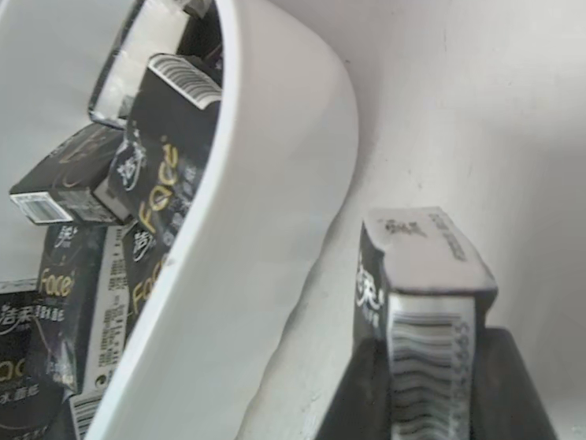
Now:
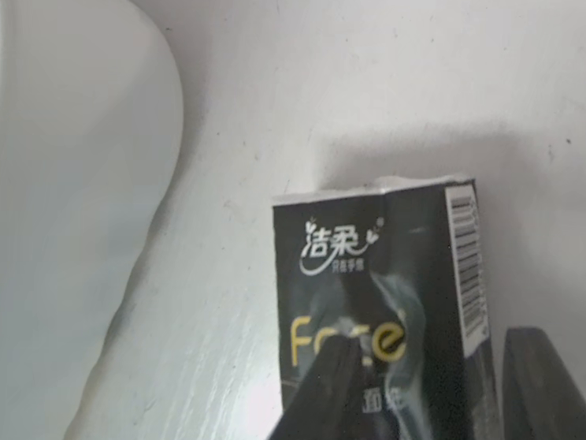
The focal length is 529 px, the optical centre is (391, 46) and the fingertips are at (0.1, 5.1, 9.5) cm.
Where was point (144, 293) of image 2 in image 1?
[316, 295]
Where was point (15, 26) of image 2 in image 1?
[248, 63]
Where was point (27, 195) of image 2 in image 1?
[246, 202]
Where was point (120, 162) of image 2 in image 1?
[309, 179]
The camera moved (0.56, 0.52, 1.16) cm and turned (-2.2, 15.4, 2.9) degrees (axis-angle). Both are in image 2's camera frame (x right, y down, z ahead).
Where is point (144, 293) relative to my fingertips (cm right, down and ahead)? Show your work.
Same point in image 1: (316, 295)
Lens distortion: small
Without the rotation = (316, 295) rotated by (2.2, -15.4, -2.9) degrees = (178, 295)
Shift in x = 178 - 144 = 34 px
Pixels from centre = 178 - 391 = -213 px
Depth = (focal length * move right - pixels from centre * move ahead) / shift = (529 * 0.56 - (-213) * 1.16) / 34 = (296.24 - (-247.08)) / 34 = 543.32 / 34 = 16.0 cm
Right of the camera ~ -7.5 cm
Down from the camera ~ 7.0 cm
Offset = (right, down, depth) - fingertips = (-7.5, 7.0, 16.0) - (0.1, 5.1, 9.5) = (-7.6, 1.9, 6.5) cm
Between the fingers? no
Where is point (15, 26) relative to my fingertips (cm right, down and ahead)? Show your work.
Same point in image 1: (248, 63)
Lens distortion: small
Without the rotation = (248, 63) rotated by (2.2, -15.4, -2.9) degrees = (80, 55)
Shift in x = 80 - 15 = 65 px
Pixels from centre = 80 - 391 = -311 px
Depth = (focal length * move right - pixels from centre * move ahead) / shift = (529 * 0.56 - (-311) * 1.16) / 65 = (296.24 - (-360.76)) / 65 = 657 / 65 = 10.1 cm
Right of the camera = (x - centre x) * depth / focal length = (15 - 391) * 10.1 / 529 = -7.2 cm
Down from the camera = (y - centre y) * depth / focal length = (26 - 46) * 10.1 / 529 = -0.4 cm
Offset = (right, down, depth) - fingertips = (-7.2, -0.4, 10.1) - (0.1, 5.1, 9.5) = (-7.3, -5.5, 0.6) cm
Between the fingers? no
